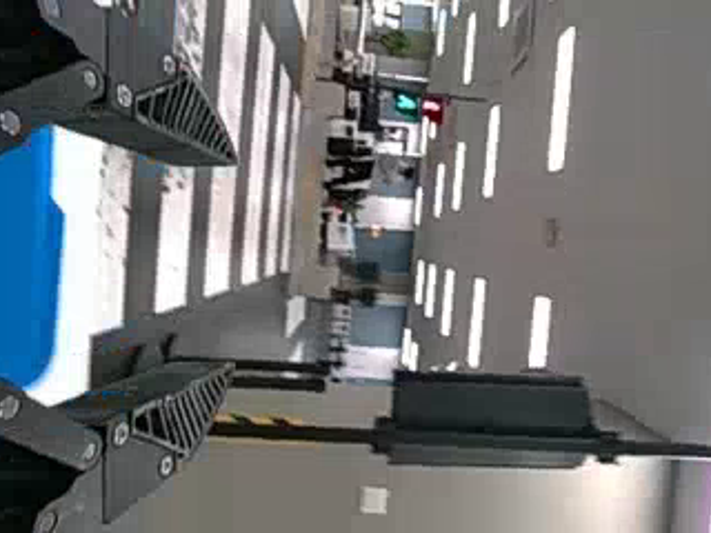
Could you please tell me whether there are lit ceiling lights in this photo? Yes, there are.
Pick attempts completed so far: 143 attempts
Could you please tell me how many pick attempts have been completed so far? So far, 143 attempts have been completed.
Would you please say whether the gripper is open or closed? The gripper is open, with its two fingers apart.
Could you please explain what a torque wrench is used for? A torque wrench is used to tighten nuts and bolts to a specific torque.
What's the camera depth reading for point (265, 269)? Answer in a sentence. The z-distance from the camera to point (265, 269) is 4.91 m.
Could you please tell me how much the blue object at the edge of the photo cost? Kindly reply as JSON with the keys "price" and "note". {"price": null, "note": "The photo can't show what the blue object cost, so I can't tell."}
